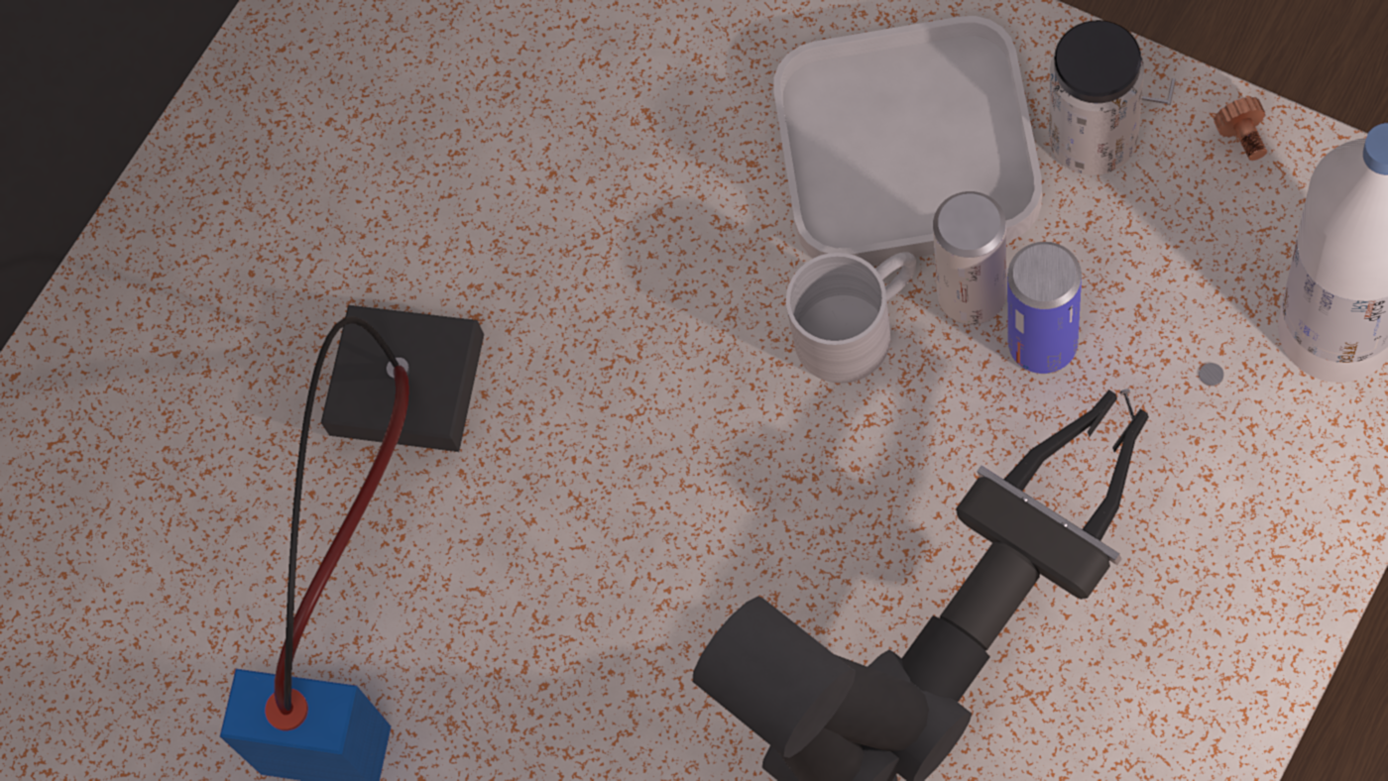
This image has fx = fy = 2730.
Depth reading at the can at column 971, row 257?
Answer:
198 cm.
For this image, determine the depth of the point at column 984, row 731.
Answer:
198 cm.
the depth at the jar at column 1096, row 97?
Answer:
201 cm.
